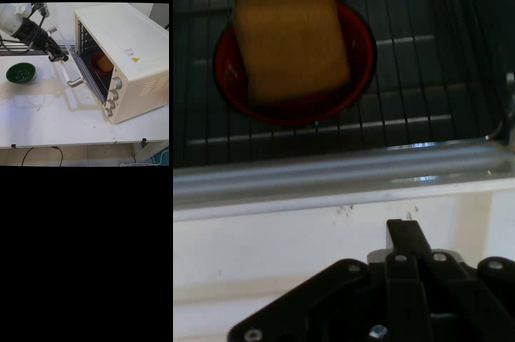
Which of the spot at pixel (x=272, y=317) or the yellow sponge near (x=289, y=46) is the shorter distance from the camera?
1: the yellow sponge near (x=289, y=46) 2: the spot at pixel (x=272, y=317)
Answer:
2: the spot at pixel (x=272, y=317)
which of the spot at pixel (x=382, y=49) and the red bowl near (x=360, y=59) does the camera see from farther away
1: the red bowl near (x=360, y=59) 2: the spot at pixel (x=382, y=49)
Answer:
2: the spot at pixel (x=382, y=49)
Estimate how far from the lens the spot at pixel (x=473, y=14) is.
1: 23 cm 2: 48 cm
Answer:
2: 48 cm
